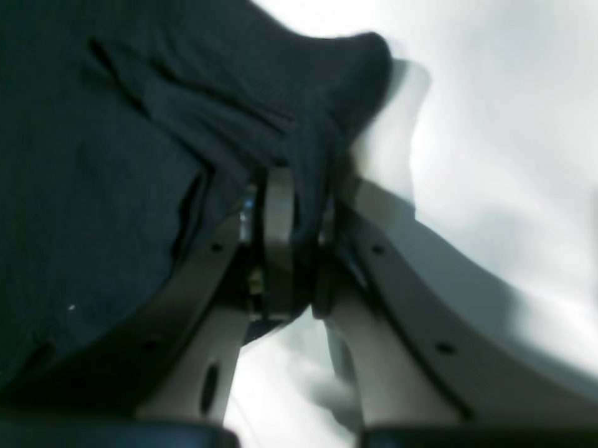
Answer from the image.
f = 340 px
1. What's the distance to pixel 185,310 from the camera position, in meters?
0.066 m or so.
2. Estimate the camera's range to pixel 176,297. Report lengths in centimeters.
The depth is 7.0 cm.
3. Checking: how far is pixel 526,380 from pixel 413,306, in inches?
Around 0.8 in, point to point.
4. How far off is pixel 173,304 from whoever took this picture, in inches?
Maybe 2.7 in.
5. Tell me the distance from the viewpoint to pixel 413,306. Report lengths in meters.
Maybe 0.067 m.
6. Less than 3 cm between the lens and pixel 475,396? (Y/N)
N
